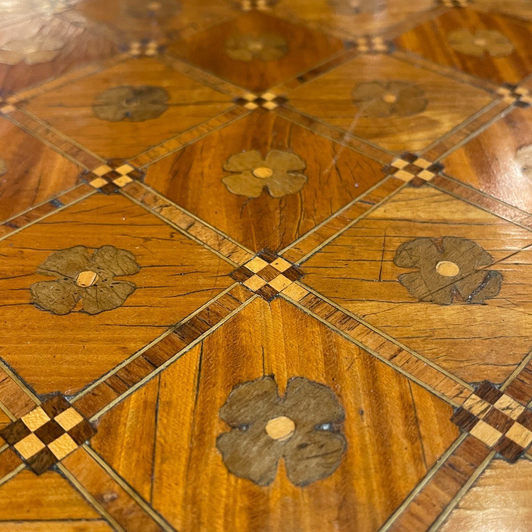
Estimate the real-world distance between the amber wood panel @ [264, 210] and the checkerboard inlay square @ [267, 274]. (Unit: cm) 3.7
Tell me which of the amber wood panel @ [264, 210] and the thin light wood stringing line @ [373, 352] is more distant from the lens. amber wood panel
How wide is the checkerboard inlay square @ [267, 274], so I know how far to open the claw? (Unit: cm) 2.0
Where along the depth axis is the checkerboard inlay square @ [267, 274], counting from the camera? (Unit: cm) 31.5
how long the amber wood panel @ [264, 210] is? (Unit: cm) 10.3
